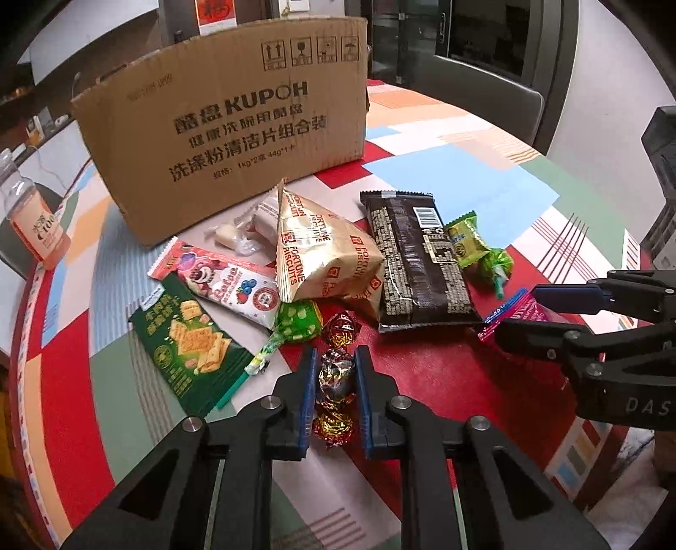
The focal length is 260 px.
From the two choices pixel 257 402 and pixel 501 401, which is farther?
pixel 501 401

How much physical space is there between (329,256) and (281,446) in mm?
82

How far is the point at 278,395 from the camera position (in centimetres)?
8.2

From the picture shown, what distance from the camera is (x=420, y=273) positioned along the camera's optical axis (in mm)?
144

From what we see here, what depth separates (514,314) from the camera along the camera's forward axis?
0.117m

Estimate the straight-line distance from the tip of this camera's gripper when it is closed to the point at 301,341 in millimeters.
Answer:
19

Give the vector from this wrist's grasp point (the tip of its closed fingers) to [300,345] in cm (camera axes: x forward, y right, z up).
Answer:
(0.9, -1.9, 0.3)

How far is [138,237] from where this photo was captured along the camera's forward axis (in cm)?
17.0

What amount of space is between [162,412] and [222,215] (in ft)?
0.535

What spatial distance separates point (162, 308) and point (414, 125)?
0.384 meters

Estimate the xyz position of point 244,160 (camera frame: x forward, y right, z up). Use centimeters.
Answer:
(18.1, -7.2, 10.2)

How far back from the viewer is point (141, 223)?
164mm

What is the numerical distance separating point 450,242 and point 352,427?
0.127m

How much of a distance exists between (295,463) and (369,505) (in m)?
0.042

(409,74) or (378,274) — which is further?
(409,74)

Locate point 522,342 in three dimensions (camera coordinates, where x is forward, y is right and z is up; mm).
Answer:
(101, 91, -27)

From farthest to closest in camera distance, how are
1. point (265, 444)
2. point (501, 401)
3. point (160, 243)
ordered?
point (160, 243)
point (501, 401)
point (265, 444)

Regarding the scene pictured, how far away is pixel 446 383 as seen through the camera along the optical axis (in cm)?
12.3

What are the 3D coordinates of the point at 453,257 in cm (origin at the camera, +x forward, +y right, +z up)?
(15.1, 7.4, 1.9)

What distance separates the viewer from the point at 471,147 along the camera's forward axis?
0.284 m

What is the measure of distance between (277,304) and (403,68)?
74.32 inches

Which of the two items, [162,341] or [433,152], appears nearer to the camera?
[162,341]

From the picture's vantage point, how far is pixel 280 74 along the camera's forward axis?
0.455 feet

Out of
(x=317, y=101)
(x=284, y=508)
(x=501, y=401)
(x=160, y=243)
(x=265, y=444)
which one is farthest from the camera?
(x=160, y=243)

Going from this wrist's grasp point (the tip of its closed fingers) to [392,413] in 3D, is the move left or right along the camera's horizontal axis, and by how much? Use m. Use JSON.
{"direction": "right", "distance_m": 0.018}

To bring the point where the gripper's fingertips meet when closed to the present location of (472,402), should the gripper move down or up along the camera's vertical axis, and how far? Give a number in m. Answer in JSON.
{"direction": "down", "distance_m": 0.026}

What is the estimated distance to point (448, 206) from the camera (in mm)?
204
